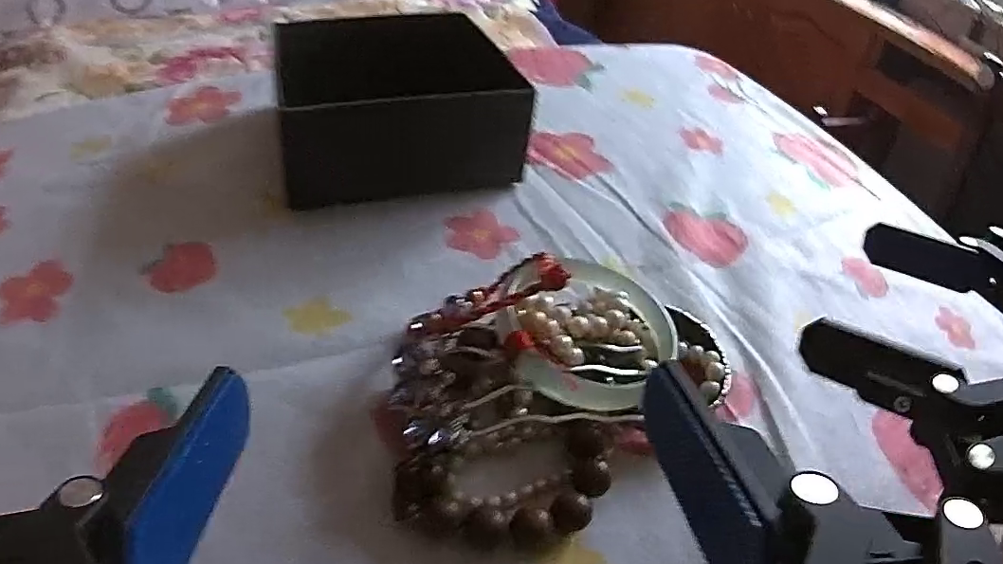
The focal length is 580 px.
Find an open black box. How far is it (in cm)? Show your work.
Location: (402, 108)
Edge pixels: (278, 116), (535, 94)
Apparent size = sqrt((535 - 278)^2 + (116 - 94)^2) = 258 px
Real size ≈ 12.2 cm
Depth = focal length * real size / apparent size = 580 * 12.2 / 258 = 27.4 cm
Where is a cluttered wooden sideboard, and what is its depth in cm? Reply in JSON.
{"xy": [829, 9], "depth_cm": 111.9}
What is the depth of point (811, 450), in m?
0.183
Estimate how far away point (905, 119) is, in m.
1.001
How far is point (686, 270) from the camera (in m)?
0.265
